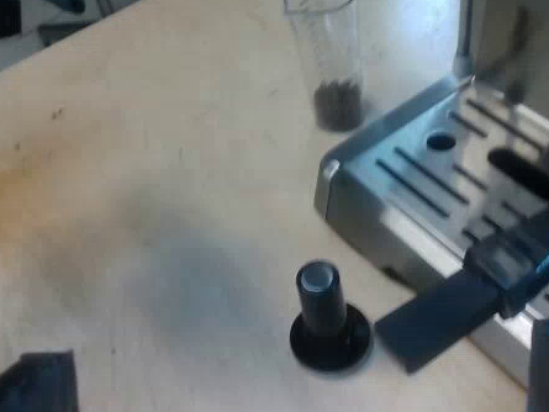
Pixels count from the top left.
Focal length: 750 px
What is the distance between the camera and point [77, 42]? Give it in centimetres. 73.6 cm
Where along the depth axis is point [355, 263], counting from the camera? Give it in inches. 19.8 in
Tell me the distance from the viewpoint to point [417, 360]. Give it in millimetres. 273 mm
